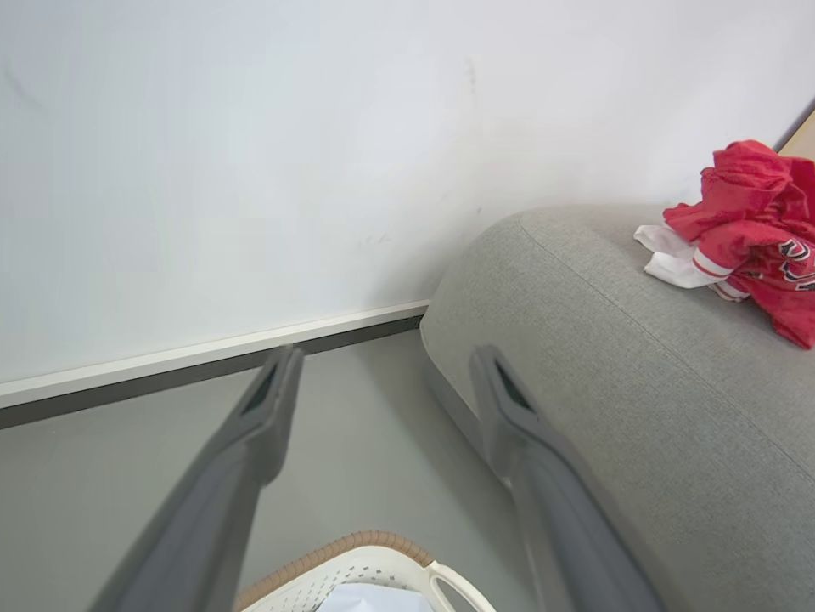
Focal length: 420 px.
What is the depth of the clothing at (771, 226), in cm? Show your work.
Actual span ≈ 14.4 cm
Opposite edges: (737, 301), (804, 158)
Span in pixels = √((804 − 737)² + (301 − 158)²) = 158 px
Depth = focal length × actual span / span in pixels = 420 × 14.4 / 158 = 38.3 cm
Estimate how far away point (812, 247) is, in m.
0.363
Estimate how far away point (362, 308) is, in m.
0.690
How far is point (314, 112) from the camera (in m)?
0.412
